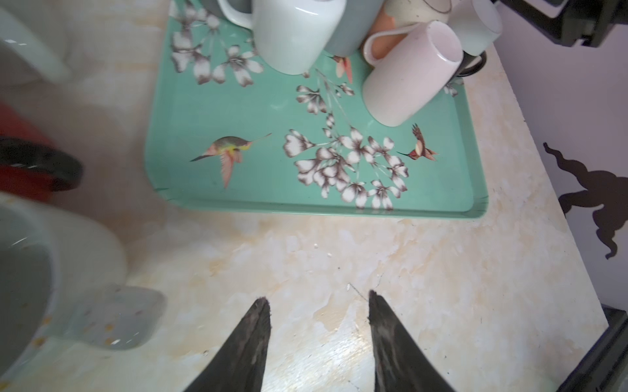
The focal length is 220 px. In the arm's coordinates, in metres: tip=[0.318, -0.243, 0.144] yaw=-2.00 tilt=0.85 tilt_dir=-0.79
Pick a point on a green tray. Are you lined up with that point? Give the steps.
Green tray: pixel (237, 112)
Spot straight below the gripper: (265, 285)
Gap right in the image ≈ -0.042 m
Gap up in the image ≈ 0.166 m
Image right, in the arm's axes = (cos(yaw), sin(yaw)) = (cos(-2.00), sin(-2.00)) = (-0.416, -0.909)
Image up, in the arm's axes = (-sin(yaw), cos(yaw)) = (0.909, -0.416)
Move = gap right × image right + gap up × image up = -0.042 × (-0.416, -0.909) + 0.166 × (0.909, -0.416) = (0.168, -0.031) m
New position = tip + move = (0.318, -0.243) + (0.168, -0.031) = (0.486, -0.274) m
Distance to move = √(0.168² + (-0.031)²) = 0.171 m
Lined up (within 0.02 m)? 0.171 ≥ 0.02, so no
